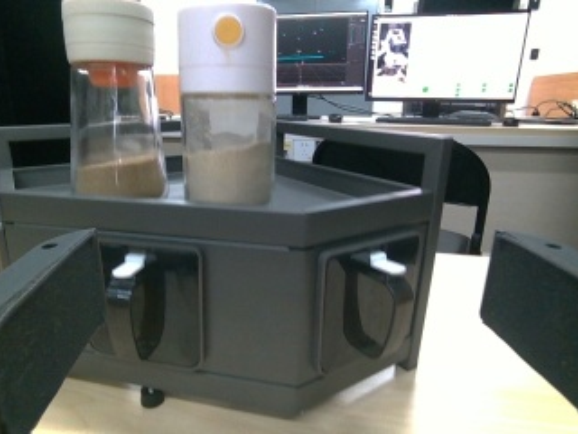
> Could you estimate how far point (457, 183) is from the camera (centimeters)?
About 95.0 cm.
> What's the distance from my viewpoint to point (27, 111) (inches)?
About 53.4 in.
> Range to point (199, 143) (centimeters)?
Around 22.3 cm.
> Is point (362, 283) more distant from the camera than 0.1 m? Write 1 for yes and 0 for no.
1
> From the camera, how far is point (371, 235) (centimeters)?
It's 20.1 cm away.
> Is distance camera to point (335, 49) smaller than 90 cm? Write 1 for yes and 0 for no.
0
